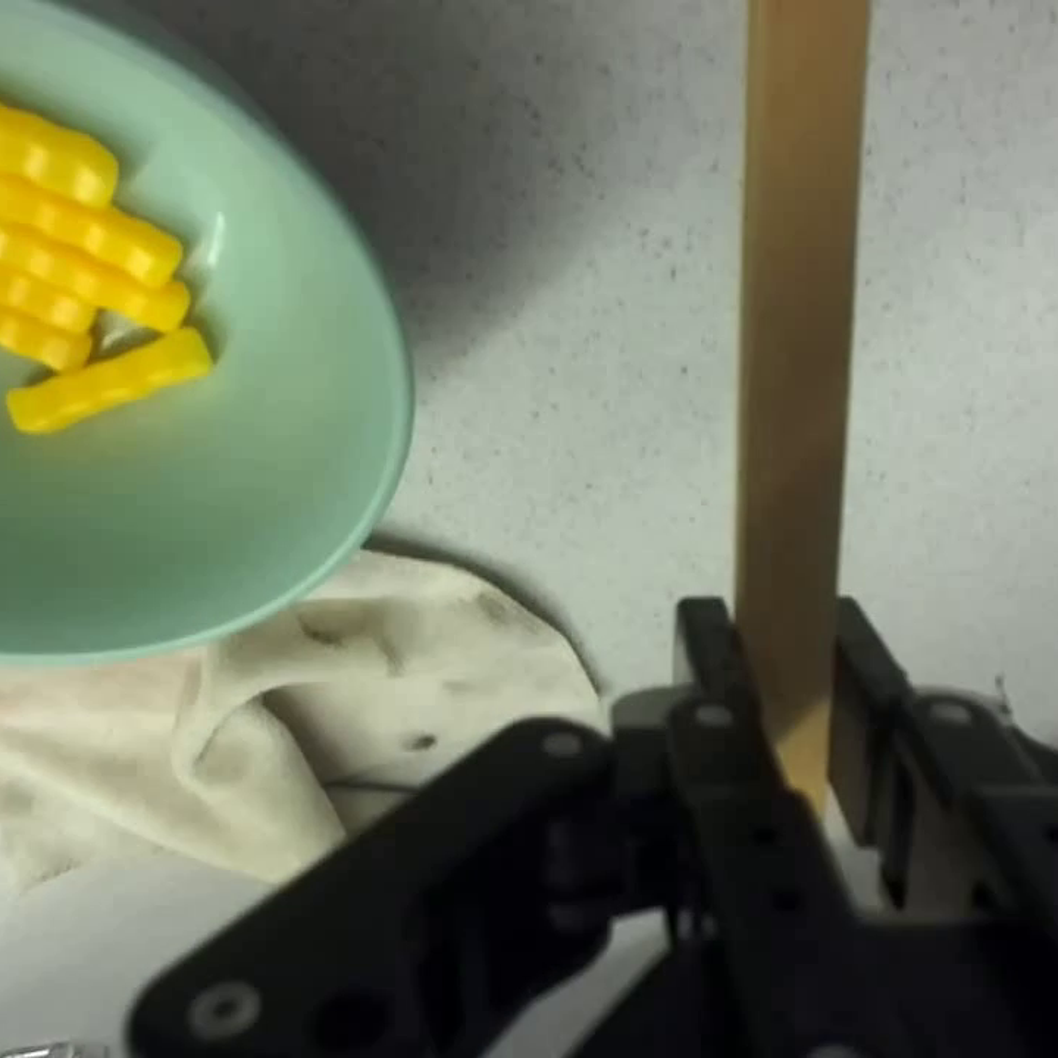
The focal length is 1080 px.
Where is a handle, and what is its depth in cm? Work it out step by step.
Location: (803, 369)
Edges: (736, 406), (849, 409)
Span in the image = √((849 − 736)² + (409 − 406)²) = 113 px
Actual span ≈ 1.5 cm
Depth = focal length × actual span / span in the image = 1080 × 1.5 / 113 = 14.3 cm
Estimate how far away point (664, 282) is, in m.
0.332
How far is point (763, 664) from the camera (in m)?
0.151
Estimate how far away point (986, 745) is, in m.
0.121
